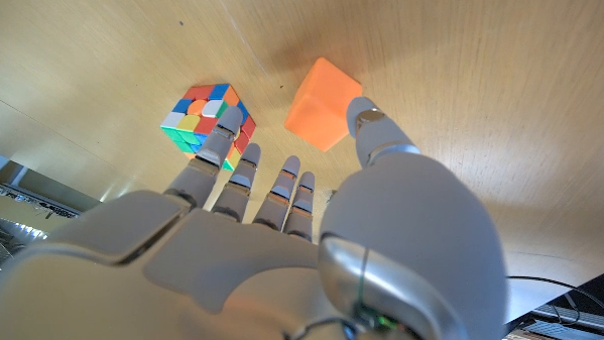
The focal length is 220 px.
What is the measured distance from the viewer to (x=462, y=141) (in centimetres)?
20.3

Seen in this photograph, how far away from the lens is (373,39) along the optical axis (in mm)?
153

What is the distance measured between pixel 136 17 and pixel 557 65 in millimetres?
305

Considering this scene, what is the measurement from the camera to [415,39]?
0.147 metres

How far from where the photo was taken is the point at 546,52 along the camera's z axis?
0.133 meters

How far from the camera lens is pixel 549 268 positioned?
1.170 feet

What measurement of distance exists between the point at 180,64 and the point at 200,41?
0.133 ft

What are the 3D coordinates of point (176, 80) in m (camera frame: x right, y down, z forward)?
(-0.133, -0.088, 0.238)

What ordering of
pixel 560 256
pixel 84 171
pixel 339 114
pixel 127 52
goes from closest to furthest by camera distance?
pixel 339 114 < pixel 127 52 < pixel 560 256 < pixel 84 171

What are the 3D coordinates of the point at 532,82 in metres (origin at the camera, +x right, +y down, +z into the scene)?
(0.151, -0.053, 0.148)

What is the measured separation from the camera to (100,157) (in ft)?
1.717

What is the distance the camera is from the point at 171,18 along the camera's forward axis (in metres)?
0.181

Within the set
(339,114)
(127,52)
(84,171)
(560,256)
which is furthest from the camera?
(84,171)

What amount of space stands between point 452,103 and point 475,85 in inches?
0.72

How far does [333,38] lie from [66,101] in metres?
0.427

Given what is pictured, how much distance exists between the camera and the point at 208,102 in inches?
8.40

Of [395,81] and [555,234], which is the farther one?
[555,234]

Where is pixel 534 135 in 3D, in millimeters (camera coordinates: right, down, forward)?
(184, -25, 179)

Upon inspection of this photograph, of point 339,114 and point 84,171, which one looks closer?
point 339,114

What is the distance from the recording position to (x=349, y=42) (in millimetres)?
160

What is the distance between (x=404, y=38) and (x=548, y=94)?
0.337 feet

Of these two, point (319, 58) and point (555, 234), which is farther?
point (555, 234)
